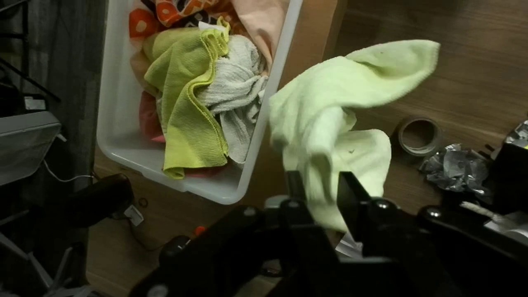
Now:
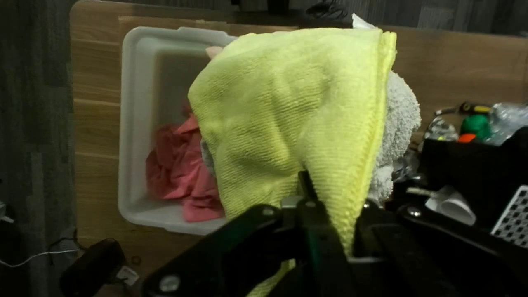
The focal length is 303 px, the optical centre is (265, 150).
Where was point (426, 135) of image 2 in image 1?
[508, 140]
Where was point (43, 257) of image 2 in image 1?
[86, 179]
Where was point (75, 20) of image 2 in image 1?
out of view
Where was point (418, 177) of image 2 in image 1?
[481, 191]
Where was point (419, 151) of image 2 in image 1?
[491, 159]
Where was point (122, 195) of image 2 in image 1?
[102, 125]
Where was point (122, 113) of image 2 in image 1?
[110, 26]
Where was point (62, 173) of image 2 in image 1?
hidden
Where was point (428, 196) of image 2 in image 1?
[489, 218]
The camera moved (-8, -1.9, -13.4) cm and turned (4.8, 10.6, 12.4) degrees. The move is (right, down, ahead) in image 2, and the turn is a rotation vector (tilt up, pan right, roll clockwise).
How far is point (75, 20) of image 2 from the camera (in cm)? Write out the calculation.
Match in image 1: out of view, so can't triangulate
Estimated depth ≈ 84.6 cm
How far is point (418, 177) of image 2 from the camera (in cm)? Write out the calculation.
Match in image 1: (481, 191)
Lens distortion: small
Corrected for the turn = (481, 191) rotated by (-4.8, -10.6, -12.4) degrees = (413, 174)
Disparity in x = 413 - 418 = -5 px, too small to triangulate
Estimated depth ≈ 87.9 cm
